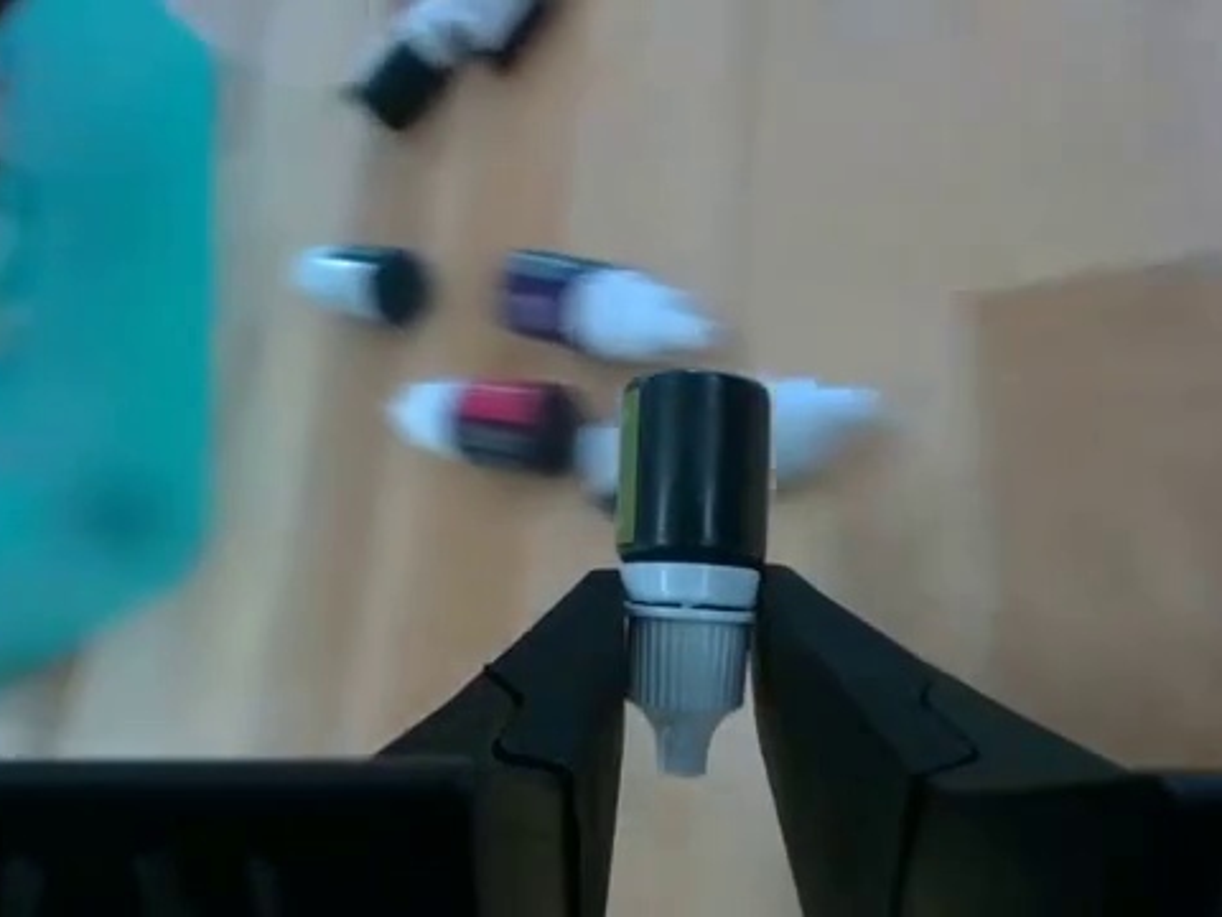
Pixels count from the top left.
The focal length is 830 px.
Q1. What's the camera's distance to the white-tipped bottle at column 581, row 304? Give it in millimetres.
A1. About 162 millimetres from the camera.

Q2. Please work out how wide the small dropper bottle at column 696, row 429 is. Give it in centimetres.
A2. Close to 1.6 centimetres.

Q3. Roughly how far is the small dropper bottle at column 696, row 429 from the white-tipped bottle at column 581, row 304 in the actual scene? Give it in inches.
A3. That's roughly 2.8 inches.

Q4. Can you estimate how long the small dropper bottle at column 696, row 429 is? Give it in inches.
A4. Around 1.9 inches, longest side.

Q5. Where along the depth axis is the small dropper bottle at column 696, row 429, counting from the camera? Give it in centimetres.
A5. Roughly 9.8 centimetres.

